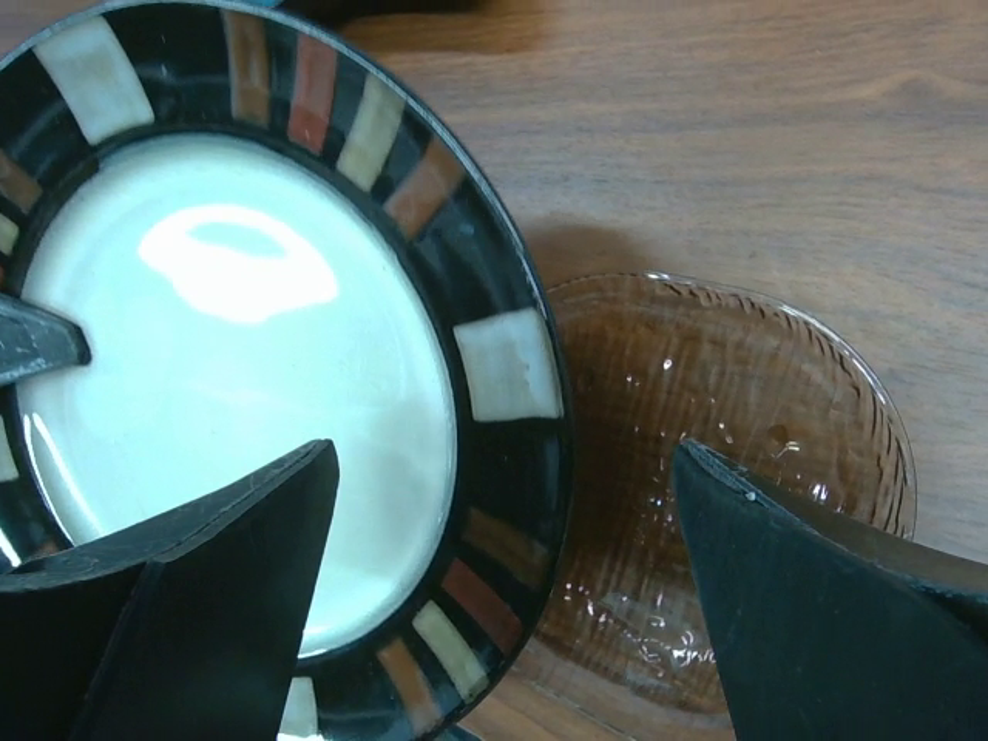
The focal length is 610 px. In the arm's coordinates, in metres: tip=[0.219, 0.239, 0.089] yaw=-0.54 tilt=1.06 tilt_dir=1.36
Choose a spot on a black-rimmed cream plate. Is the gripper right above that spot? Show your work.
Black-rimmed cream plate: at (286, 266)
Spot straight below the gripper: (503, 453)
Error right in the image ≈ -0.061 m
Error up in the image ≈ 0.051 m
Image right, in the arm's axes = (cos(yaw), sin(yaw)) = (cos(-0.54), sin(-0.54)) = (0.858, -0.514)
Image up, in the arm's axes = (-sin(yaw), cos(yaw)) = (0.514, 0.858)
Move = error right · image right + error up · image up = -0.061 · (0.858, -0.514) + 0.051 · (0.514, 0.858) = (-0.026, 0.075) m
Goal = tip + move = (0.219, 0.239) + (-0.026, 0.075) = (0.193, 0.314) m
Length of the move = √((-0.026)² + 0.075²) = 0.079 m
Lined up (within 0.02 m)? 0.079 ≥ 0.02, so no
